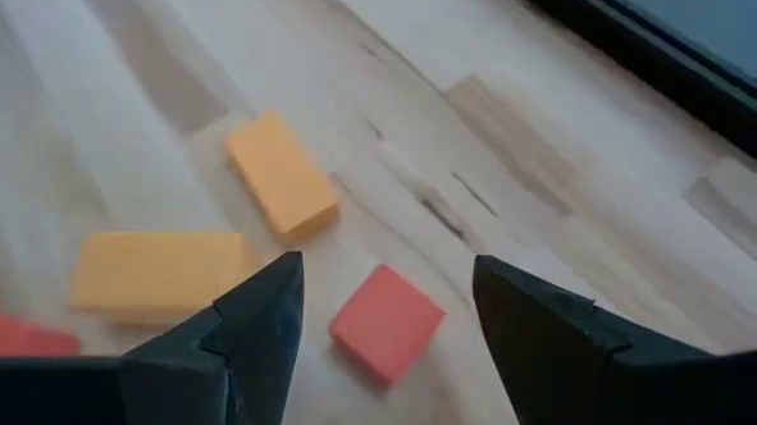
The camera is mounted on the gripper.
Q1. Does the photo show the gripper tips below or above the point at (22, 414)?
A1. above

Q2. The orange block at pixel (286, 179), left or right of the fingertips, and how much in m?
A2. 0.041 to the left

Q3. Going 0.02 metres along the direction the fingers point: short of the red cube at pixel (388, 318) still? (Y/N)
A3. Y

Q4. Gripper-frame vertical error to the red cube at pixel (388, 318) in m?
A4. 0.041 down

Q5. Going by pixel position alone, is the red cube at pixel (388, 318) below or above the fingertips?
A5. below

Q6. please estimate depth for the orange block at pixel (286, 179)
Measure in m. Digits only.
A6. 0.185

